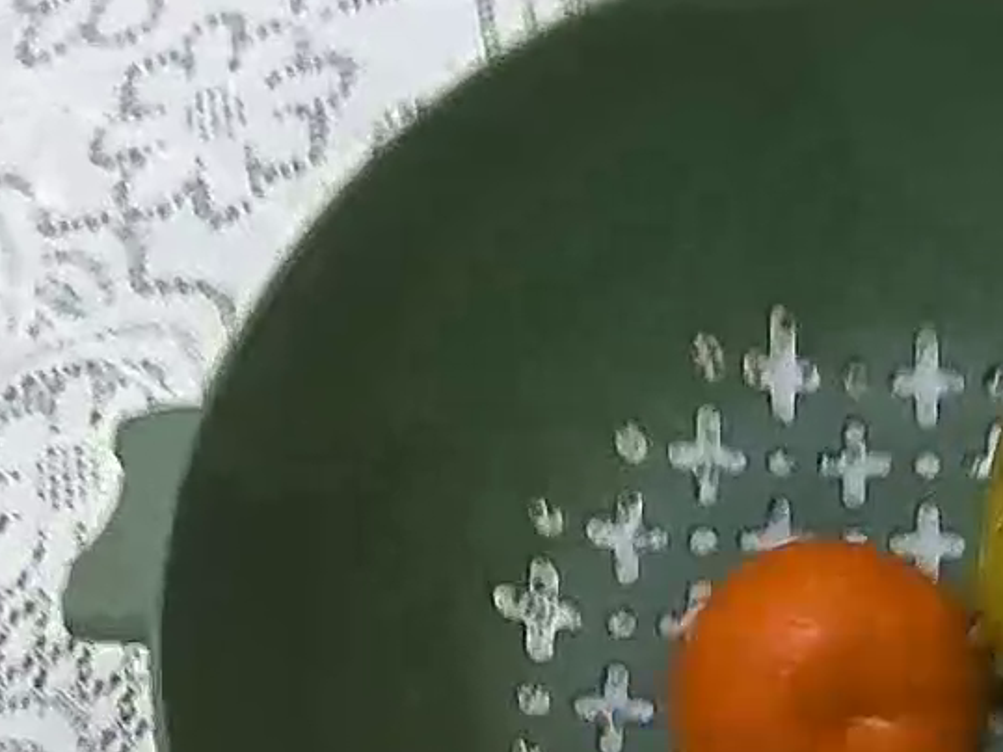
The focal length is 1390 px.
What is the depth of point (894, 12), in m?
0.20
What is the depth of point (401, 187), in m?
0.20
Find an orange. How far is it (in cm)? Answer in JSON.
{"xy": [832, 669], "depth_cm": 19.5}
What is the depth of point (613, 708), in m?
0.24
